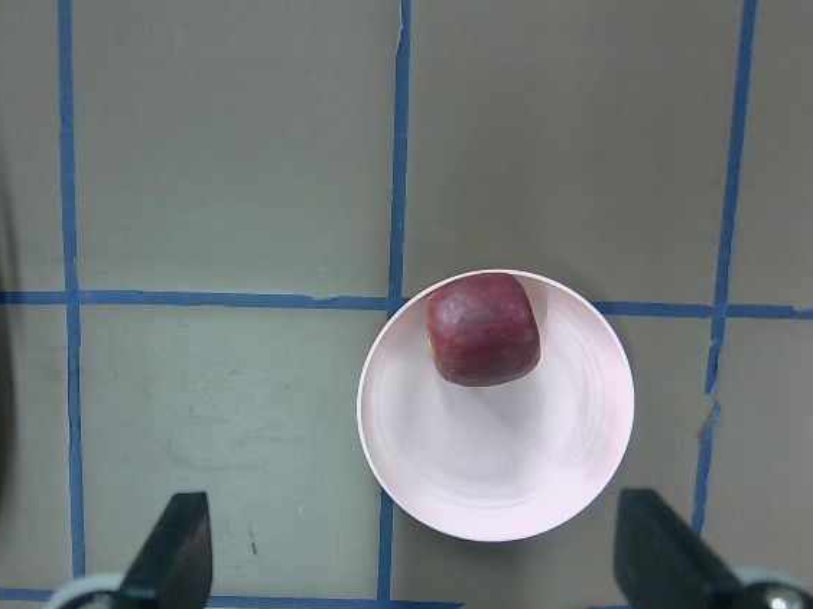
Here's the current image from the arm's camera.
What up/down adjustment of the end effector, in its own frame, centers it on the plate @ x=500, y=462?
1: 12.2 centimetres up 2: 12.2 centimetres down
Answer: 2
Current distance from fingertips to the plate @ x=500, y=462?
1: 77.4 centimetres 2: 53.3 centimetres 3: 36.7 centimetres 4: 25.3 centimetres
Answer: 3
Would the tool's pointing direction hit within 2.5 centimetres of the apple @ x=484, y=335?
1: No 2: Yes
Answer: 1
